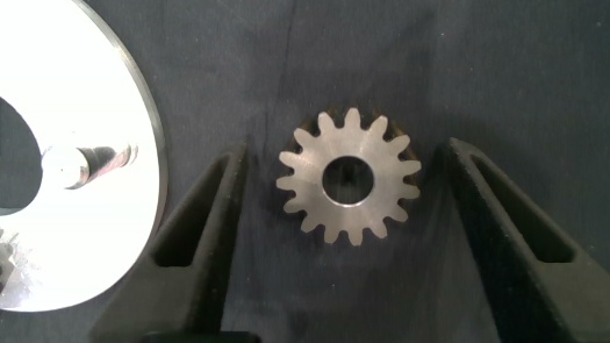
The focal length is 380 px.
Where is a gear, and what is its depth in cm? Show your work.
Pixel: (346, 148)
Endpoints: (344, 231), (355, 108)
Size in the image = √((355 - 344)² + (231 - 108)²) = 123 px
Real size ≈ 3.7 cm
Distance from the camera = focal length · real size / size in the image = 380 · 3.7 / 123 = 11.4 cm
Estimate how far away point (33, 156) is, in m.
0.141
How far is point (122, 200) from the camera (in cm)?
13.7
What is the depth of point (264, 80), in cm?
12.6
